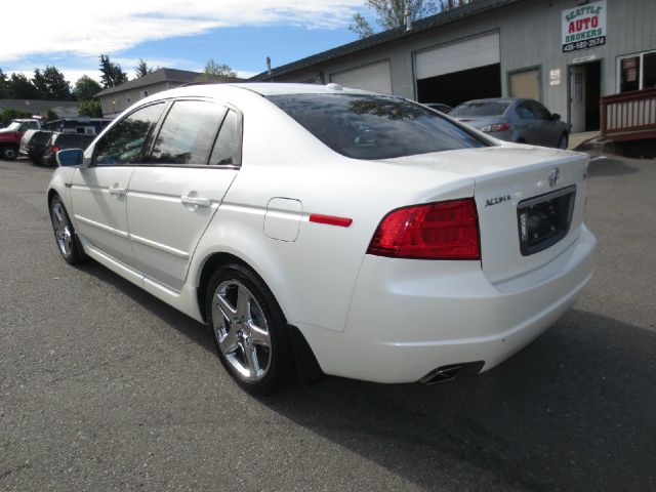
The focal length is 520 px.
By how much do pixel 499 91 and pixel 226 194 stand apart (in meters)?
19.6

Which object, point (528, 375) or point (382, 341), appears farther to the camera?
point (528, 375)

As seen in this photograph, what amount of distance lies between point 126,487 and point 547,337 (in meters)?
2.58

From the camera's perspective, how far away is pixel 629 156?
1262 cm

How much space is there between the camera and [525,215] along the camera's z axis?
2.32m

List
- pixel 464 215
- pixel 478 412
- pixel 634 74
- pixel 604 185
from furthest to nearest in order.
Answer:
pixel 634 74, pixel 604 185, pixel 478 412, pixel 464 215

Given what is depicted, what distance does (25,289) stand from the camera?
4672 millimetres

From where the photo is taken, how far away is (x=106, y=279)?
15.8ft

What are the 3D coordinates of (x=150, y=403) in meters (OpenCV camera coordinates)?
(-0.95, 0.84, 2.79)

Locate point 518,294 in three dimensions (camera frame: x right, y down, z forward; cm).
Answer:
(80, 20, 219)

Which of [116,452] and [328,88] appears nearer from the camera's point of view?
[116,452]

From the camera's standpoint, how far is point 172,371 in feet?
10.3

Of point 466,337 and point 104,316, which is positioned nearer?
point 466,337

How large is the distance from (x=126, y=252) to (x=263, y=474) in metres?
2.19

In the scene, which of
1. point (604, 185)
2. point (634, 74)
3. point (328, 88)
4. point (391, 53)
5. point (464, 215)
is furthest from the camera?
point (391, 53)

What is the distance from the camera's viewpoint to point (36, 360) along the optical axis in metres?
3.31

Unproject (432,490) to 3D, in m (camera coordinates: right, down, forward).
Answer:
(0.42, 0.98, 2.09)

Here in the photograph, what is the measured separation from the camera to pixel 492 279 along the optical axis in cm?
215

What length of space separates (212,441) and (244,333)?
573 mm

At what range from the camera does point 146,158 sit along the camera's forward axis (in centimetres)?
354

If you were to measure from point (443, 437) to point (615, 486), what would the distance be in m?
0.70

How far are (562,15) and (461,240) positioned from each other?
1676 centimetres

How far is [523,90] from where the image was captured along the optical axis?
1755cm
